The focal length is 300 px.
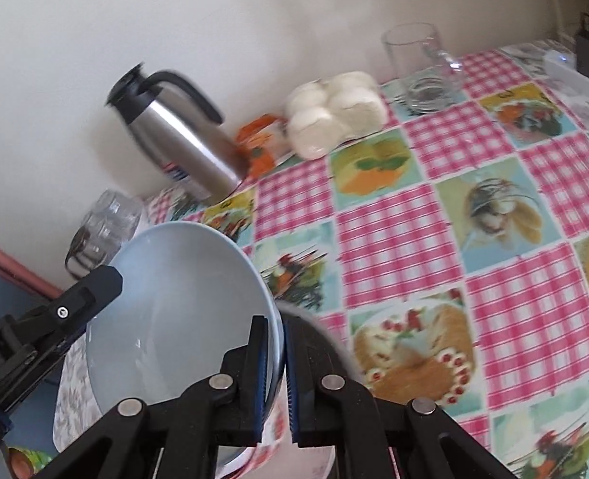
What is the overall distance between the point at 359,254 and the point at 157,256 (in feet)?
0.721

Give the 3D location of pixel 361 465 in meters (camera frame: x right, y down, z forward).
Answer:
(0.015, 0.047, 0.047)

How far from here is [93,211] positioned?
2.228ft

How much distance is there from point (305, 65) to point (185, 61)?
0.224 meters

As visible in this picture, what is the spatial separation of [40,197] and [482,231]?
44.64 inches

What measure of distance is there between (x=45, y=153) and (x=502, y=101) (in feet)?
3.339

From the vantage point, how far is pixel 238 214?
1.523 feet

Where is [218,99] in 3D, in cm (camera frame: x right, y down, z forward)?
(-14.5, -27.9, 52.3)

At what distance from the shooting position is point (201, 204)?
0.531 meters

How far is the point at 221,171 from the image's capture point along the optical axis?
48.1cm

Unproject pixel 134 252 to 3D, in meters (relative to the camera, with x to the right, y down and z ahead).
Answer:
(-0.090, 0.007, 0.149)

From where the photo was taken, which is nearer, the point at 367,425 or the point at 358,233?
the point at 367,425

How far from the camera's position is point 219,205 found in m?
0.508

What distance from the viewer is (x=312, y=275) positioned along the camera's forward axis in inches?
13.11

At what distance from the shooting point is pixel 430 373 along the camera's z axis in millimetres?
215

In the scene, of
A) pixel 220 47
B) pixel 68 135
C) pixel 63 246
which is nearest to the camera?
pixel 220 47

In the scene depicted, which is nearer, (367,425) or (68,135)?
(367,425)

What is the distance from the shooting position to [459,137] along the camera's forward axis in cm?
31.6

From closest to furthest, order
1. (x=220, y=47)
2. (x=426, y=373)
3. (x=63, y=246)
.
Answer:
(x=426, y=373)
(x=220, y=47)
(x=63, y=246)

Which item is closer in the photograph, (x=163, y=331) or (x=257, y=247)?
(x=163, y=331)

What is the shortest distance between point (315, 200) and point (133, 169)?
0.530 metres

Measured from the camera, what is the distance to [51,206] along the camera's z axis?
29.19 inches

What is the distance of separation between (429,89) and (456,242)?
230 mm
